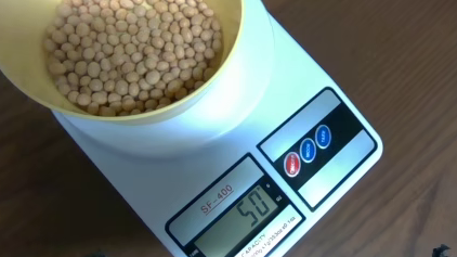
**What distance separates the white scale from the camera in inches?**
8.5

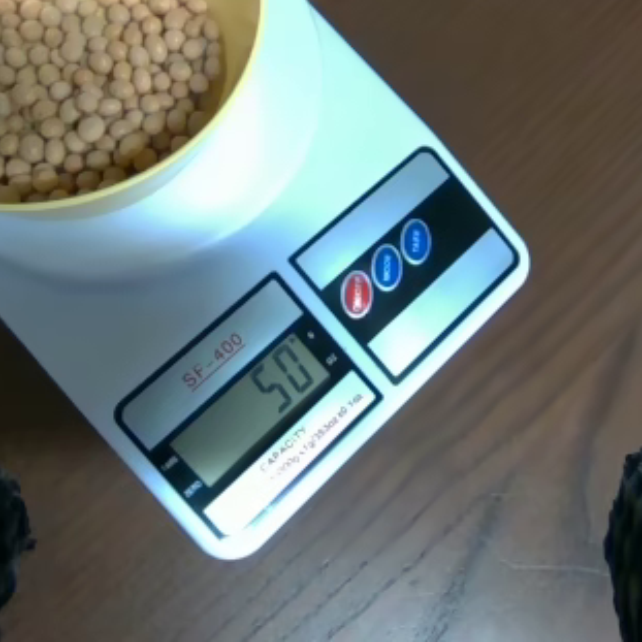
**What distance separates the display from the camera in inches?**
8.6

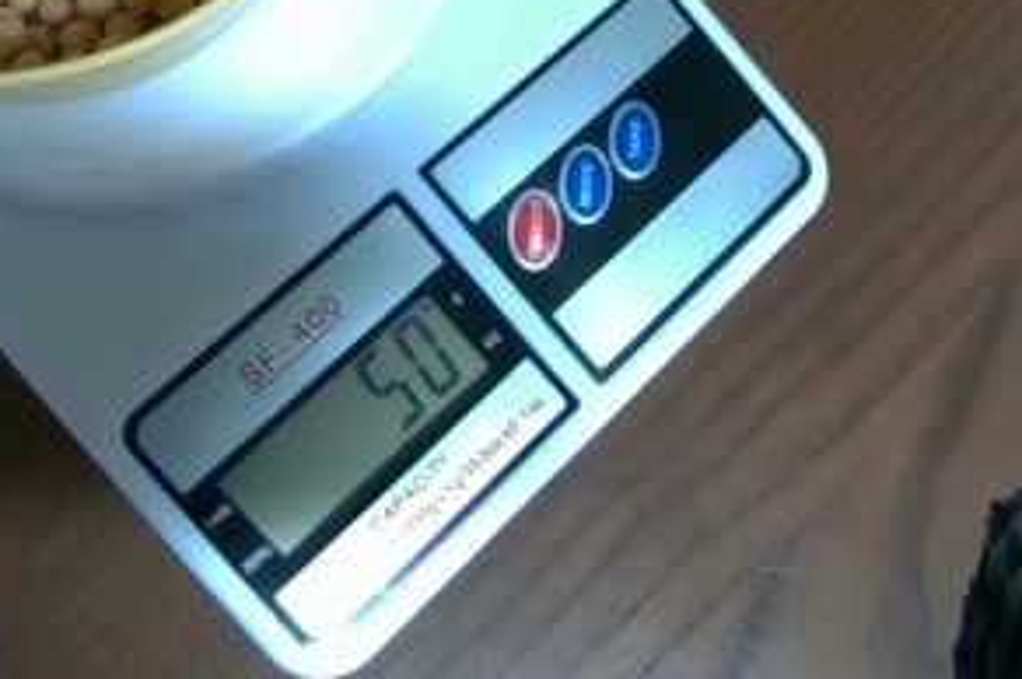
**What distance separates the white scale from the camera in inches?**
8.6

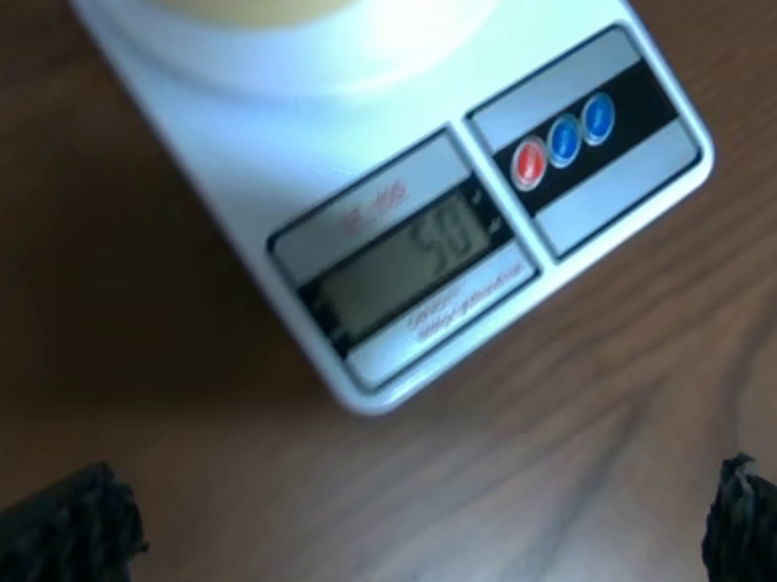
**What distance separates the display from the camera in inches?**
7.9

